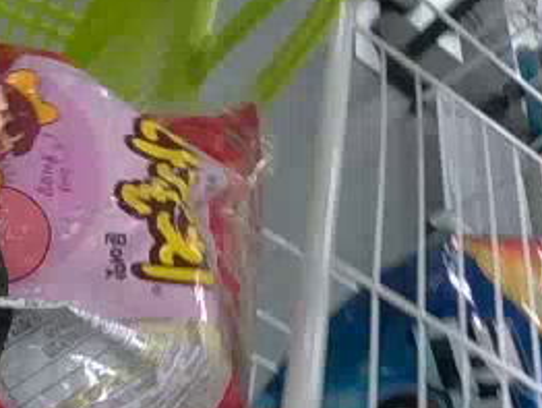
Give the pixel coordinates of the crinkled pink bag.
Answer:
(98,197)

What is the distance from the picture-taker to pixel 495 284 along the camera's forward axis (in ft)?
1.420

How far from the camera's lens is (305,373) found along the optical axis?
0.255m

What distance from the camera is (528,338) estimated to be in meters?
0.412

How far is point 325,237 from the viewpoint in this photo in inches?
11.73
